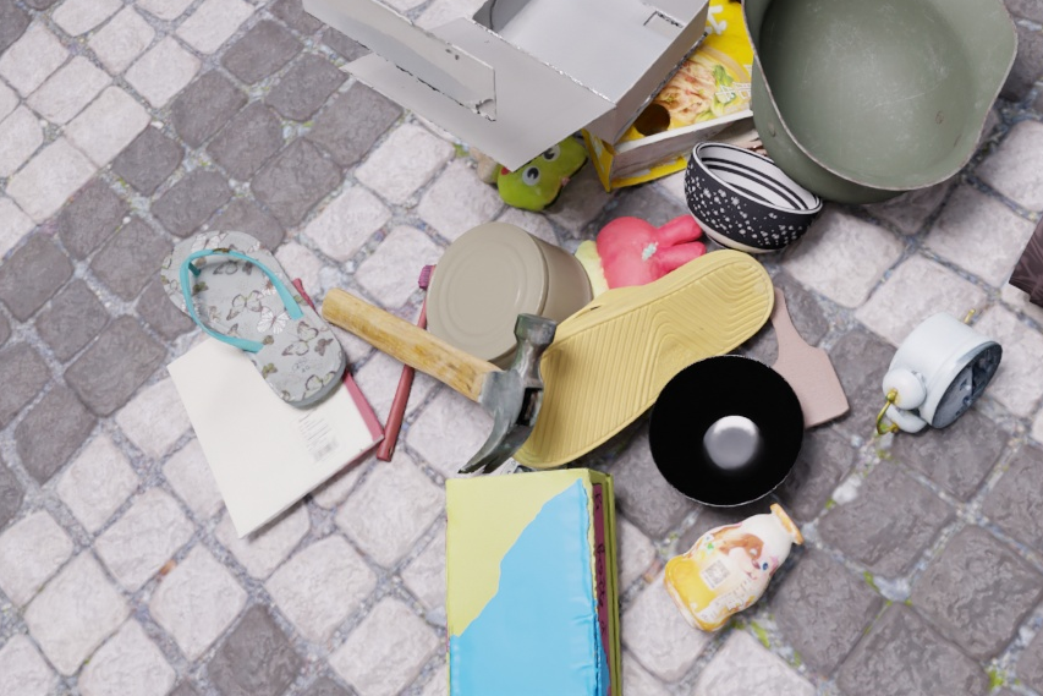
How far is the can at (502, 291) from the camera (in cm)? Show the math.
Opposite edges: (446, 249), (574, 313)
True size across the line of sight ≈ 12.5 cm
Size in the image = √((574 - 446)² + (313 - 249)²) = 143 px
Focal length ≈ 1120 px
Depth = focal length × true size / size in the image = 1120 × 12.5 / 143 = 97.9 cm
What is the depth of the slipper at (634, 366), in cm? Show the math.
Opposite edges: (515, 456), (768, 274)
True size across the line of sight ≈ 26.0 cm
Size in the image = √((768 - 515)² + (456 - 274)²) = 312 px
Depth = focal length × true size / size in the image = 1120 × 26.0 / 312 = 93.3 cm
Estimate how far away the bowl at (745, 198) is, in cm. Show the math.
Opposite edges: (690, 153), (798, 239)
True size across the line of sight ≈ 12.0 cm
Size in the image = √((798 - 690)² + (239 - 153)²) = 138 px
Depth = focal length × true size / size in the image = 1120 × 12.0 / 138 = 97.4 cm
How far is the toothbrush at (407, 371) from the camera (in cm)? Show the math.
Opposite edges: (432, 265), (384, 462)
True size across the line of sight ≈ 18.5 cm
Size in the image = √((432 - 384)² + (462 - 265)²) = 203 px
Depth = focal length × true size / size in the image = 1120 × 18.5 / 203 = 102.1 cm
